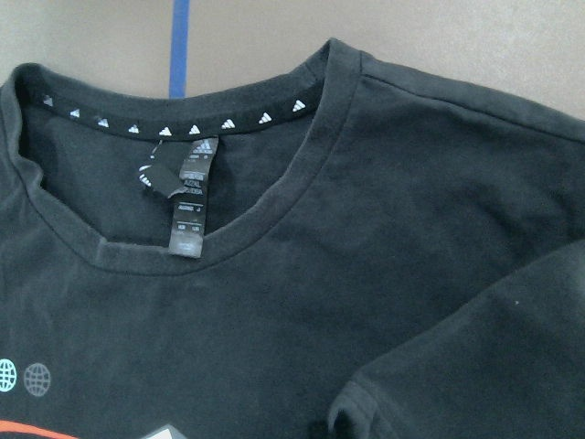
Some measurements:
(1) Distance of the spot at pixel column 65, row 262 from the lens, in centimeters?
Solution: The camera is 23.0 centimeters from the spot at pixel column 65, row 262.
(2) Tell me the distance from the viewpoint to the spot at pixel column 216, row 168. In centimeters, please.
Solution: Roughly 21.9 centimeters.
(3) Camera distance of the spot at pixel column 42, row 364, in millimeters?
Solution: Looks like 229 millimeters.
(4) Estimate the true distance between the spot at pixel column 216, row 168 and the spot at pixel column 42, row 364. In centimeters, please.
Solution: Just about 14.3 centimeters.
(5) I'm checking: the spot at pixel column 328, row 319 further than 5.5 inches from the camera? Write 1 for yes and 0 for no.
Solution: 1
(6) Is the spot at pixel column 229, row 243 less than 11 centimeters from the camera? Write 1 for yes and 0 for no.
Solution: 0
